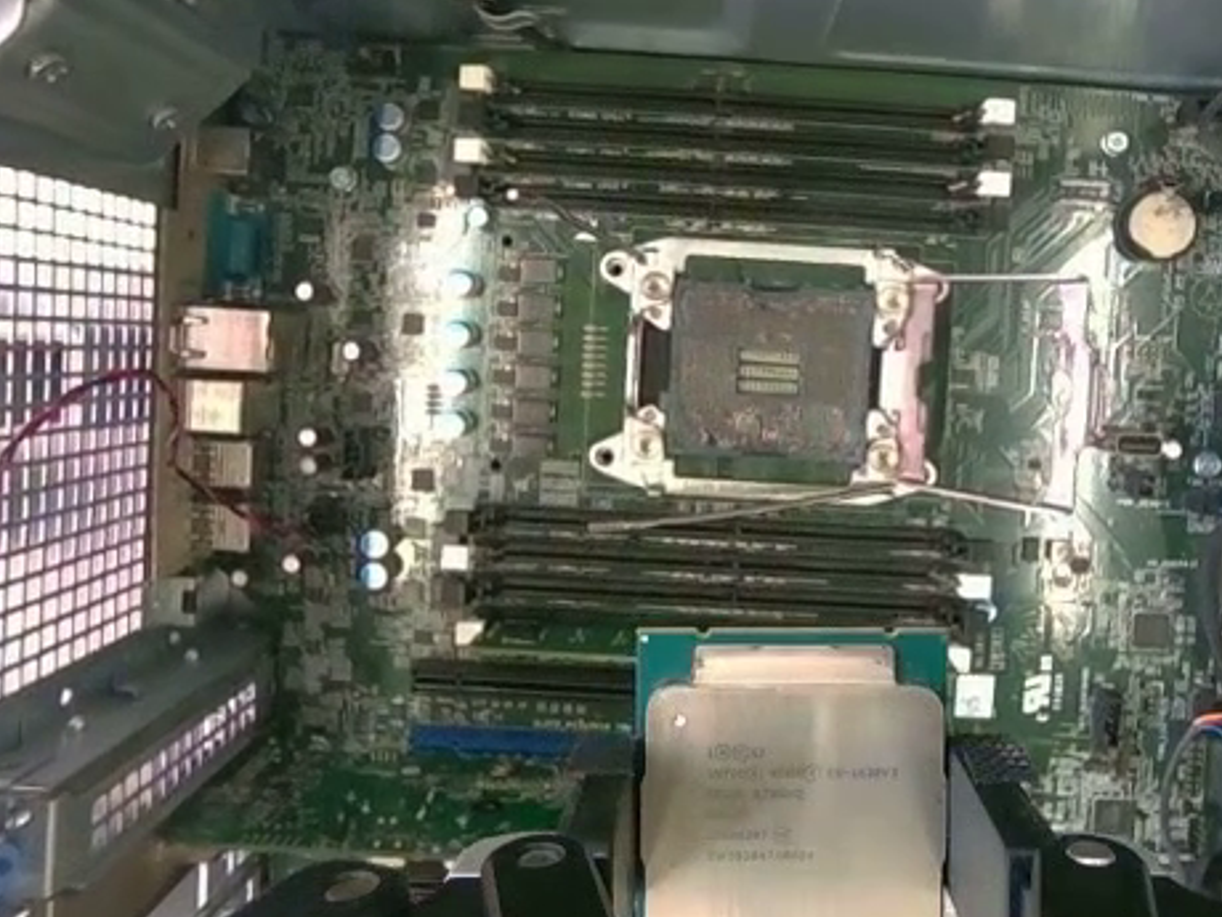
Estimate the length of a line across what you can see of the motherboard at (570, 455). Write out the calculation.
Real size ≈ 30.5 cm
Edges: (191, 444), (1219, 475)
Size in pixels = √((1219 − 191)² + (475 − 444)²) = 1028 px
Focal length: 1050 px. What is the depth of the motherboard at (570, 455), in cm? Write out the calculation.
Distance = focal length × real size / size in pixels = 1050 × 30.5 / 1028 = 31.2 cm
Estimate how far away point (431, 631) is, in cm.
31.7
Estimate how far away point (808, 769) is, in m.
0.145
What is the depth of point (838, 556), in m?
0.317
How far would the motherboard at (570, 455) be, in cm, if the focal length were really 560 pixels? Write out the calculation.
Distance = focal length × real size / size in pixels = 560 × 30.5 / 1028 = 16.6 cm
